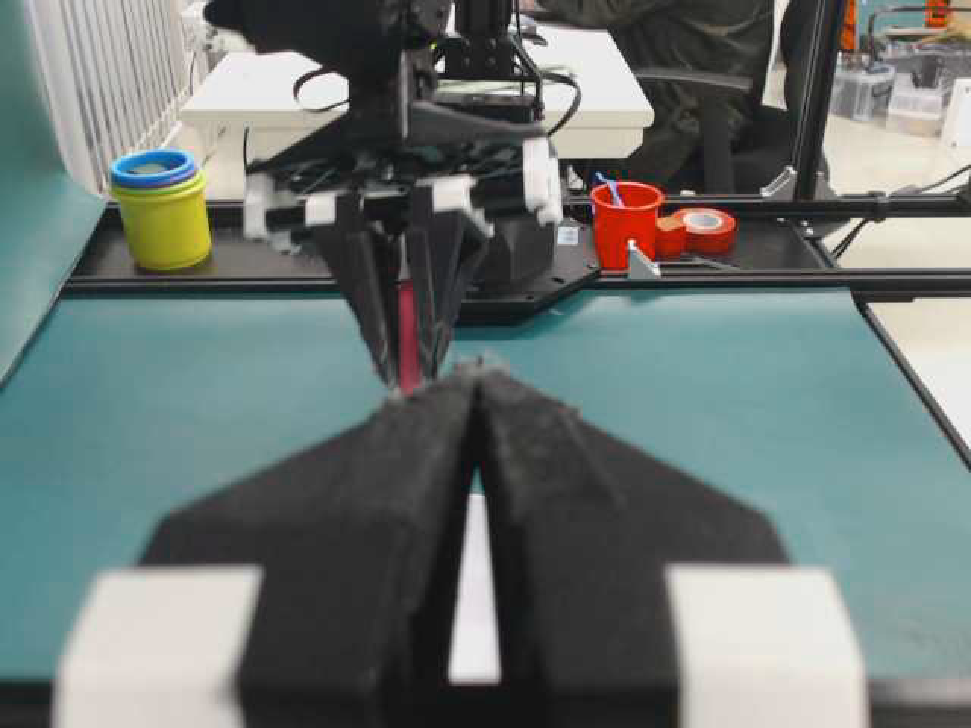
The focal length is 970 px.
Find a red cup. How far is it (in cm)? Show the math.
Position in the image: (618, 226)
Edge pixels: (595, 226), (656, 226)
Apparent size = 656 − 595 = 61 px
Actual size ≈ 5.0 cm
Distance = focal length × actual size ÷ apparent size = 970 × 5.0 ÷ 61 = 79.5 cm
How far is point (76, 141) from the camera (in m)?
0.837
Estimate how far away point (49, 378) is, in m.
0.669
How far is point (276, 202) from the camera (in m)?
0.383
